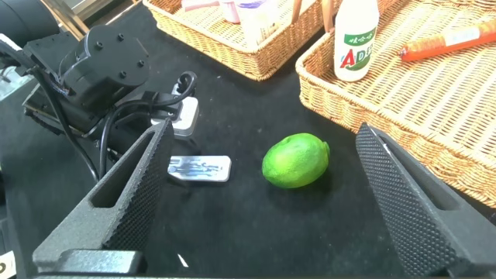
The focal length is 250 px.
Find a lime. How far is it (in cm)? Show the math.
Pixel: (295, 161)
Edges: (268, 180), (325, 142)
Apparent size = √((325 − 268)² + (180 − 142)²) = 69 px
True size ≈ 8.2 cm
Distance = focal length × true size / apparent size = 250 × 8.2 / 69 = 29.7 cm
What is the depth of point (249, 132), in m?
0.396
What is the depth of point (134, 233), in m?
0.080
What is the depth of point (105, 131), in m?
0.254
